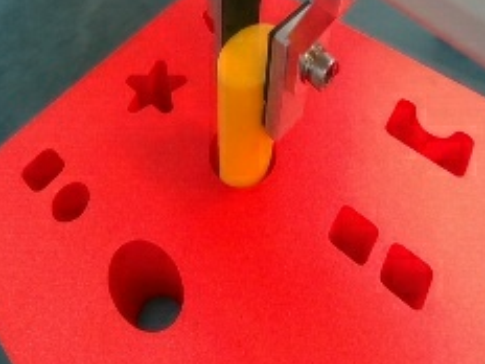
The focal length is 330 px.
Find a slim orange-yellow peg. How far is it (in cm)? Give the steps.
Pixel: (245, 149)
Opposite edges: (217, 107), (261, 106)
Size in pixels = √((261 - 217)² + (107 - 106)²) = 44 px
Actual size ≈ 1.8 cm
Depth = focal length · actual size / size in pixels = 330 · 1.8 / 44 = 13.5 cm
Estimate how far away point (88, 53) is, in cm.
26.9
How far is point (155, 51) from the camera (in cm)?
21.5
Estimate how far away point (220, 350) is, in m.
0.126
